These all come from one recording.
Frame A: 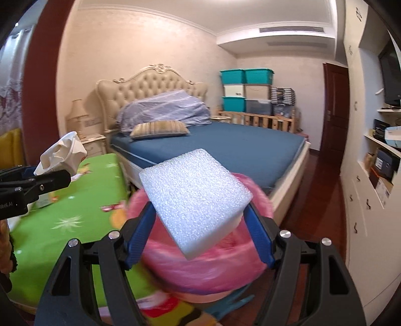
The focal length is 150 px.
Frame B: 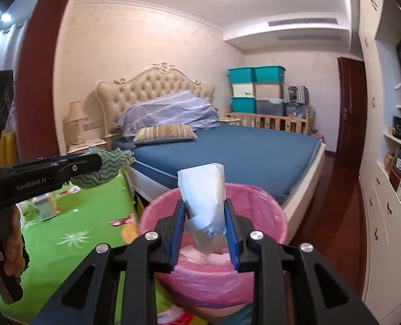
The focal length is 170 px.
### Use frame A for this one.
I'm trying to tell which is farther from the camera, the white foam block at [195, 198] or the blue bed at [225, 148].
The blue bed is further.

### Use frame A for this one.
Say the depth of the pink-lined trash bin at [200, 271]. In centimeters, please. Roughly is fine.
Around 13 centimeters.

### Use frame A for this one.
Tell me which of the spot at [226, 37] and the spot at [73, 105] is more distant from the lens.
It's the spot at [226, 37].

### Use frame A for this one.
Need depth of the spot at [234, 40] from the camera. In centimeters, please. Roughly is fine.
It's roughly 260 centimeters from the lens.

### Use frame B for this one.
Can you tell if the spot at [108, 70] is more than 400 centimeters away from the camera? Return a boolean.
False

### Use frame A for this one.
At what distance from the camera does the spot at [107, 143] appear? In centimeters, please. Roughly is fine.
About 179 centimeters from the camera.

